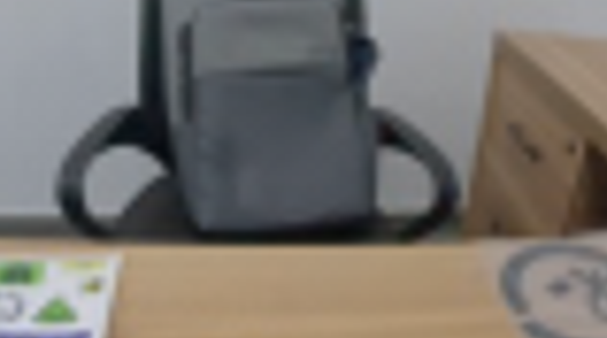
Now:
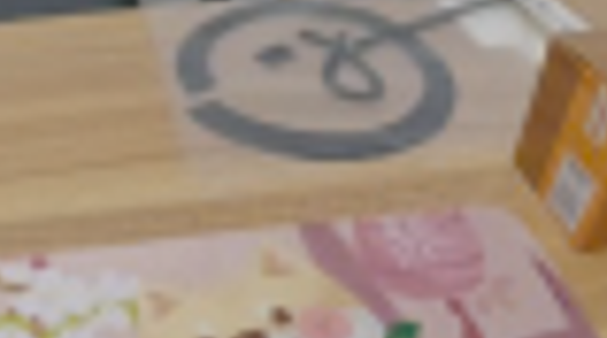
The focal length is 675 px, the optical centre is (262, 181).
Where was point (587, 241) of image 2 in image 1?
out of view
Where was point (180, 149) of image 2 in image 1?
out of view
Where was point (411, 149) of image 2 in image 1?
out of view
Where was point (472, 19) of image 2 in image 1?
out of view
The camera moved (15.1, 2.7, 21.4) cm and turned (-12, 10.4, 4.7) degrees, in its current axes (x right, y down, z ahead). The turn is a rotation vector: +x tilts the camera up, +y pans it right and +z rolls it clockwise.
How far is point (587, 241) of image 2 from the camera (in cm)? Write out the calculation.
In image 1: out of view, so can't triangulate
Depth by eye ≈ 26.9 cm
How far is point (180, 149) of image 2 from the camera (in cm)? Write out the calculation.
In image 1: out of view, so can't triangulate
Depth by eye ≈ 30.8 cm
